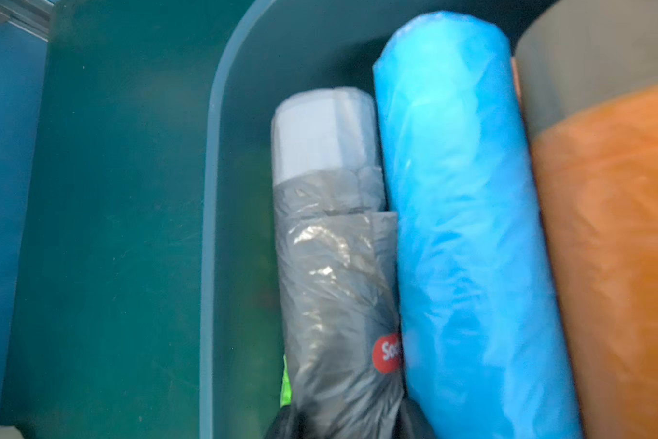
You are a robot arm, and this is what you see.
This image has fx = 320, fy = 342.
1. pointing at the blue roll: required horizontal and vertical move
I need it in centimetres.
2.8 cm to the right, then 3.6 cm up
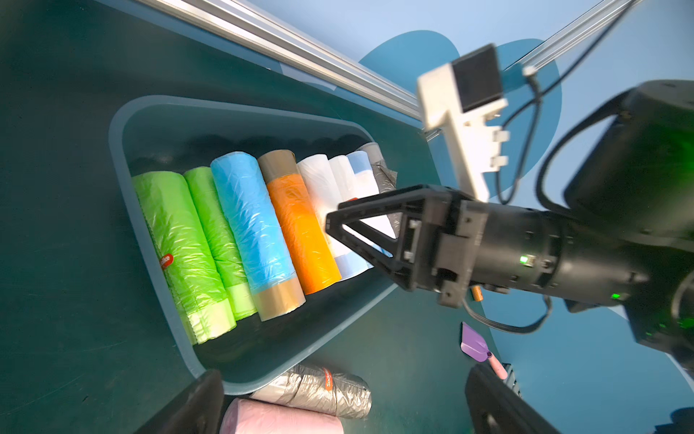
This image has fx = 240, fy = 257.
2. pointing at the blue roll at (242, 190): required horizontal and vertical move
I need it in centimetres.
8.9 cm to the left, then 2.2 cm up
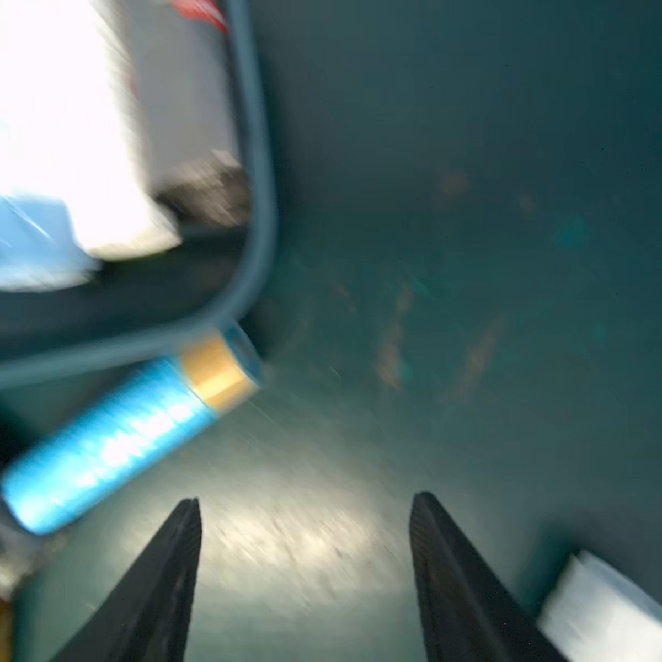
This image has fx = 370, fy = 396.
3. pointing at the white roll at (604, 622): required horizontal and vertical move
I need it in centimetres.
14.2 cm to the right, then 10.6 cm down
